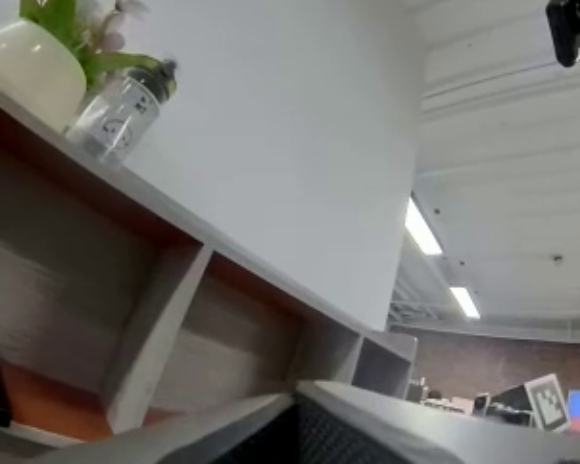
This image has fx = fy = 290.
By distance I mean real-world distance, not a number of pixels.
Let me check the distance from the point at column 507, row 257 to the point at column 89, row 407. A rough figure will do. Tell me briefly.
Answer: ~13 feet
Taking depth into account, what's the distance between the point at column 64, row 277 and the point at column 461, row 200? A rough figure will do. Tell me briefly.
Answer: Close to 9 feet.
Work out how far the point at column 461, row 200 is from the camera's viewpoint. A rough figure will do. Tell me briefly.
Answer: About 8 feet from the camera.
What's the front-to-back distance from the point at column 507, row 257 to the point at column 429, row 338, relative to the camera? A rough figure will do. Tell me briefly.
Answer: Around 9 feet deeper.
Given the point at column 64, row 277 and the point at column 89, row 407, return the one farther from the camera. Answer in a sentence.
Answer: The farther one is the point at column 64, row 277.
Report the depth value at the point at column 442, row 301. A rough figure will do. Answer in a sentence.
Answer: It's 15 feet away.
